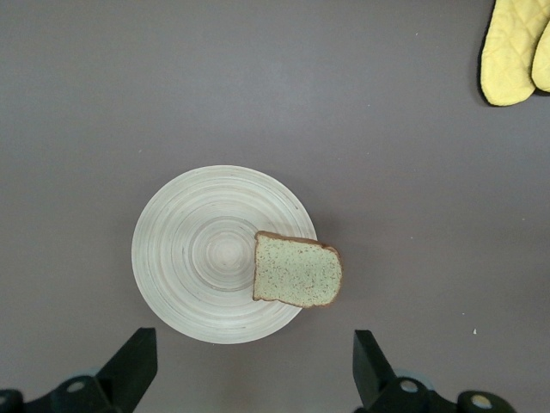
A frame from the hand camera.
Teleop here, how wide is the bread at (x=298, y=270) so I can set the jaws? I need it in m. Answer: roughly 0.137 meters
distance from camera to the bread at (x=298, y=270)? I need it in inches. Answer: roughly 20.6 inches
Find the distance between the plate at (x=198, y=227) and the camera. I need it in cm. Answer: roughly 54.3 centimeters
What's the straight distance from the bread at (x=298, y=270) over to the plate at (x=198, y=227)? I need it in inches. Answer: roughly 7.0 inches
